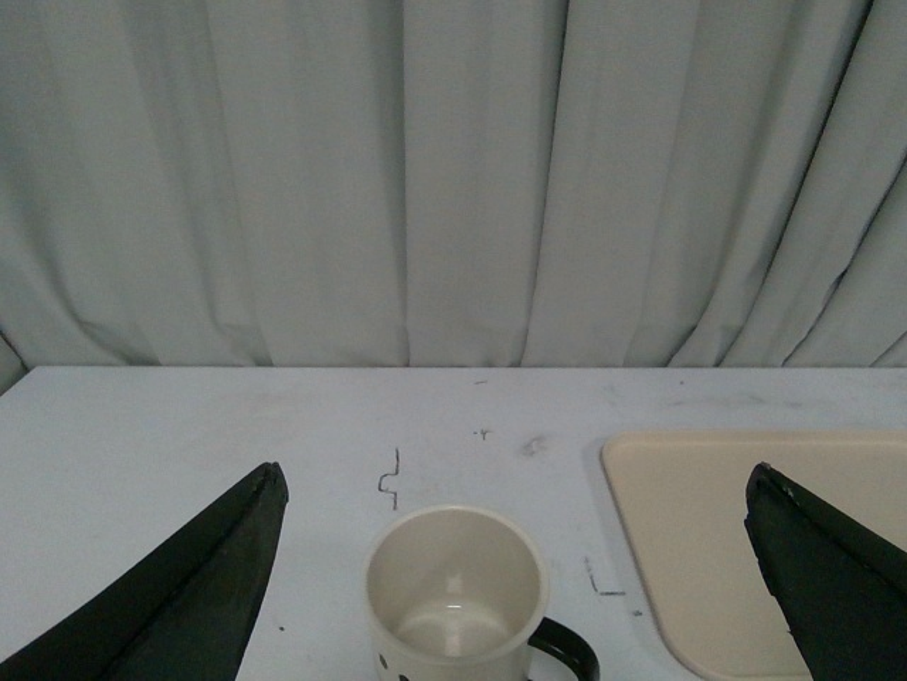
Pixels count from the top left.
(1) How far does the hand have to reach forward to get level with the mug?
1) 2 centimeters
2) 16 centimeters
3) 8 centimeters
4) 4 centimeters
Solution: 2)
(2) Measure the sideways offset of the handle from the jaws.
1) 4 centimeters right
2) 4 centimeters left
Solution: 1)
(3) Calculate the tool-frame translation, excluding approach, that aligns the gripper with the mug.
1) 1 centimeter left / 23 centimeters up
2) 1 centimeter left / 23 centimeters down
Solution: 2)
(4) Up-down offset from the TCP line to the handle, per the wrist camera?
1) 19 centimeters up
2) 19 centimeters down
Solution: 2)
